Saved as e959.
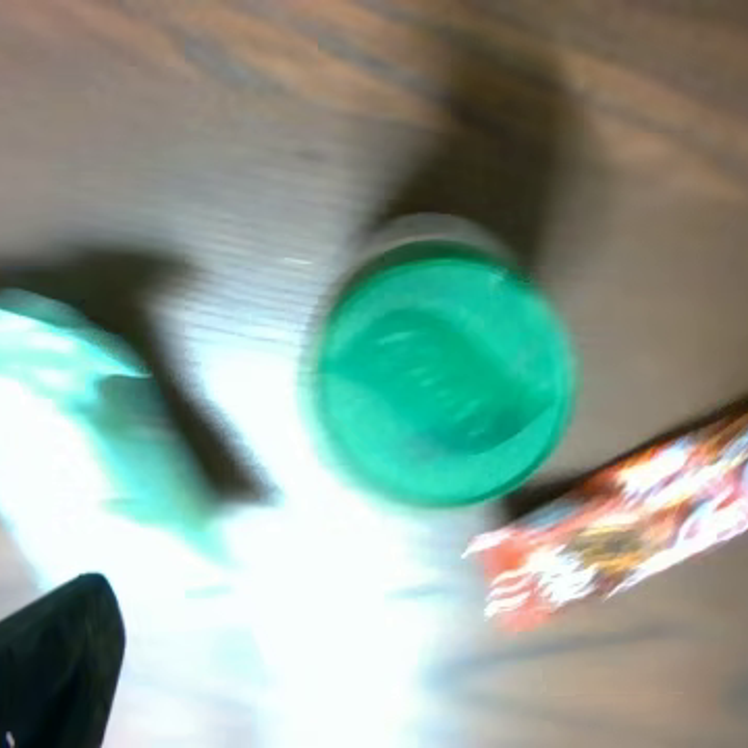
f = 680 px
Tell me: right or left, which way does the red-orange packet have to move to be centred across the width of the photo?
left
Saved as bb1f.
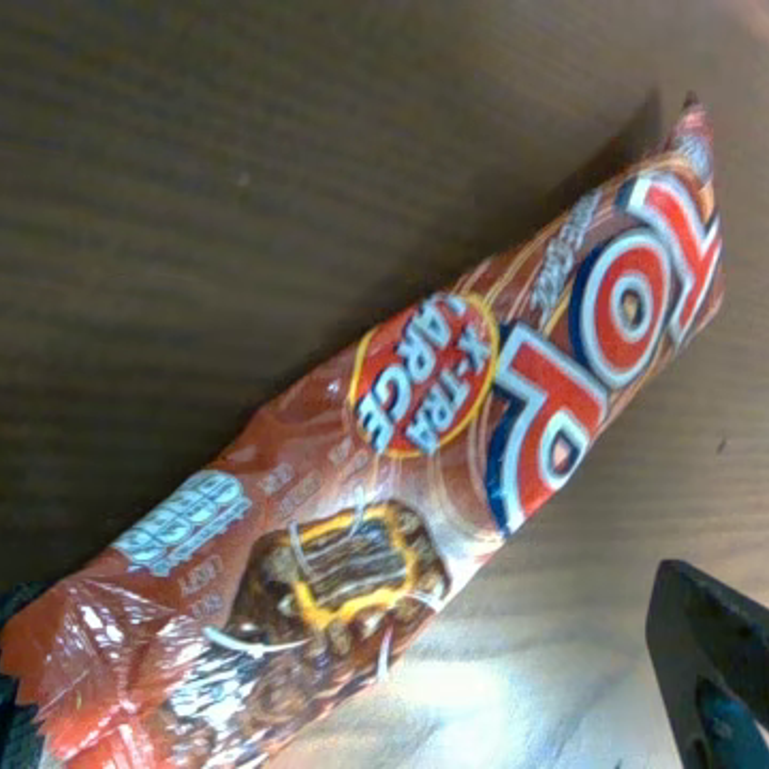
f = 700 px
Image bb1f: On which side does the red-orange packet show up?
left
